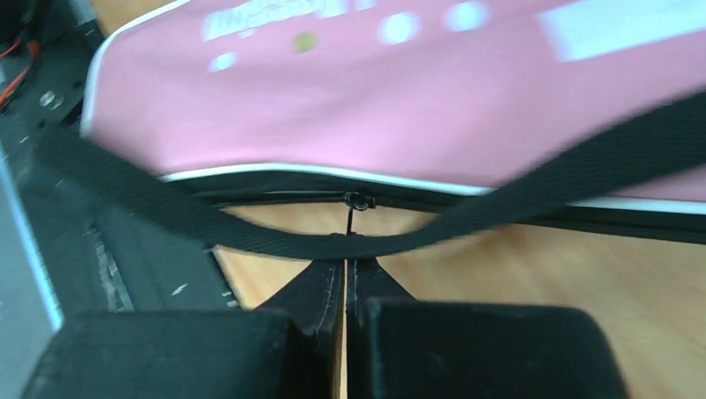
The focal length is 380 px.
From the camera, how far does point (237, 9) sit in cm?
18.2

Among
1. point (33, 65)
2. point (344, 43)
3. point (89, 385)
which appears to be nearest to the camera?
point (89, 385)

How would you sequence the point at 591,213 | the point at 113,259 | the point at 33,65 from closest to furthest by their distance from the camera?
the point at 591,213 → the point at 113,259 → the point at 33,65

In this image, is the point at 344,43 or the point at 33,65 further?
the point at 33,65

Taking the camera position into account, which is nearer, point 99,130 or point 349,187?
point 349,187

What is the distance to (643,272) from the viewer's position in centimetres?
13.5

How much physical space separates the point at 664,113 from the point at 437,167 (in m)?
0.074

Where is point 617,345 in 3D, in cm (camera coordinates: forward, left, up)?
(13.7, -9.5, -5.3)

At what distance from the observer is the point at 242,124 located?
164 mm

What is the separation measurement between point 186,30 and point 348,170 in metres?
0.117

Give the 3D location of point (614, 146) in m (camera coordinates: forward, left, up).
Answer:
(0.128, -0.088, 0.018)

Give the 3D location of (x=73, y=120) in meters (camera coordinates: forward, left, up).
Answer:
(0.244, 0.185, 0.052)

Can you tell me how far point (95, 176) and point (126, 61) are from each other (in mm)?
62

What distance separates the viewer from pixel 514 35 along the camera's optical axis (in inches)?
5.57

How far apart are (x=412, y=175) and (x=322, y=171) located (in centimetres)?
3.5

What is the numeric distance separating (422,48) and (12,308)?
0.316 m

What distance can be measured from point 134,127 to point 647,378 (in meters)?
0.236

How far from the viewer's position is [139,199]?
0.562ft

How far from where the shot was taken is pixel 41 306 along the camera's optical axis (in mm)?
246

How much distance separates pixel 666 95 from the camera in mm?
125

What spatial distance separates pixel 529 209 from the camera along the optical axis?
133mm

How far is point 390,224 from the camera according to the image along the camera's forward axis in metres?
0.172

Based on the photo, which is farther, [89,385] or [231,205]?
[231,205]
